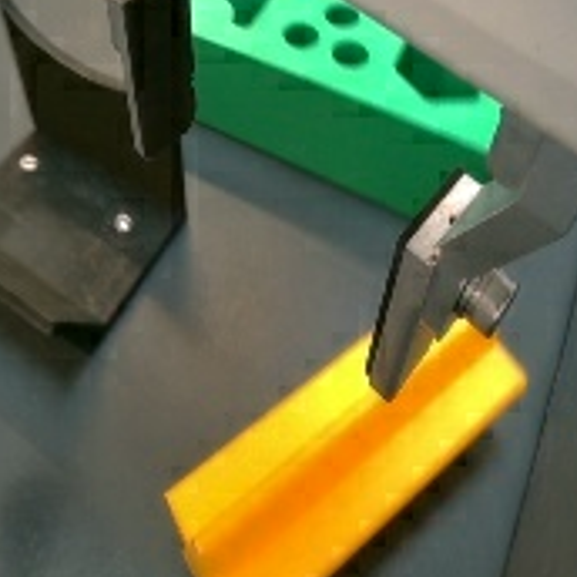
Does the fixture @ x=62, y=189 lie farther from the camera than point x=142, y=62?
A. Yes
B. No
A
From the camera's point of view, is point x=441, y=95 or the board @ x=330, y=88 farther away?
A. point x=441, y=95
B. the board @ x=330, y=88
A
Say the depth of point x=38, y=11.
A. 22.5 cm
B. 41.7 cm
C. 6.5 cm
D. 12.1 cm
B
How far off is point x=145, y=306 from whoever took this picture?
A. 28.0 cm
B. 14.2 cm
A
